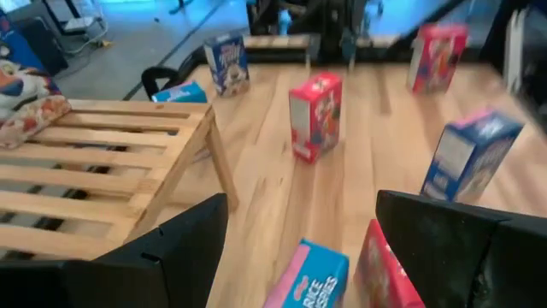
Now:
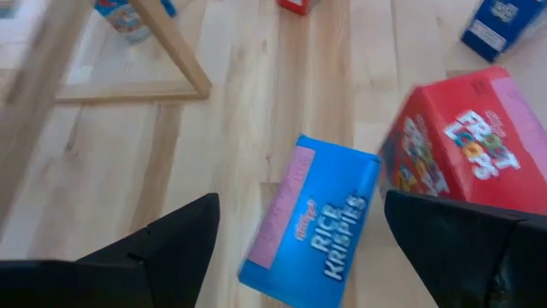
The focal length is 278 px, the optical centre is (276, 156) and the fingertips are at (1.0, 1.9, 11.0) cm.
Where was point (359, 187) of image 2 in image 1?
[335, 272]
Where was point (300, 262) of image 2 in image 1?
out of view
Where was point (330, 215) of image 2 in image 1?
[315, 286]
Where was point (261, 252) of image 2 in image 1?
[271, 306]
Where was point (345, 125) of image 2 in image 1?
[336, 243]
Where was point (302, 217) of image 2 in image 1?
[299, 286]
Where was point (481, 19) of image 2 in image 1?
[430, 182]
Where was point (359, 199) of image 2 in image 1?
[334, 279]
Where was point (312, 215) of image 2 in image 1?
[305, 285]
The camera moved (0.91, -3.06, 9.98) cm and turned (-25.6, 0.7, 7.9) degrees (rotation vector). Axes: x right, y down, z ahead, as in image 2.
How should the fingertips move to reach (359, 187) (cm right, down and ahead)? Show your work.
Same point in image 1: (335, 272)
Lens distortion: small
Corrected for the turn = (335, 272) rotated by (25.6, -0.7, -7.9) degrees = (333, 134)
Shift in y = 134 - 187 = -53 px
Pixels from centre = 134 - 156 = -22 px
Depth = (focal length * move down - pixels from centre * move ahead) / shift = (278 * (-3.06) - (-22) * 9.98) / (-53) = (-850.68 - (-219.56)) / (-53) = -631.12 / (-53) = 11.9 cm
Right of the camera = (x - centre x) * depth / focal length = (359 - 276) * 11.9 / 278 = 3.6 cm
Down from the camera = (y - centre y) * depth / focal length = (187 - 156) * 11.9 / 278 = 1.3 cm
From the fingertips = (right, down, depth) - fingertips = (3.6, 1.3, 11.9) - (1.0, 1.9, 11.0) = (2.6, -0.6, 0.9) cm
Would closing now pinch that exact spot? maybe
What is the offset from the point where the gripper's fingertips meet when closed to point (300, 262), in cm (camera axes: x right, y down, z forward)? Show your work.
Same point in image 1: out of view, so can't triangulate
Estimated depth ~ 11.4 cm
Right of the camera = (x - centre x) * depth / focal length = (300 - 276) * 11.4 / 278 = 1.0 cm
Down from the camera = (y - centre y) * depth / focal length = (262 - 156) * 11.4 / 278 = 4.3 cm
From the fingertips = (right, down, depth) - fingertips = (1.0, 4.3, 11.4) - (1.0, 1.9, 11.0) = (0.0, 2.4, 0.4) cm
Would closing now pinch that exact spot? no
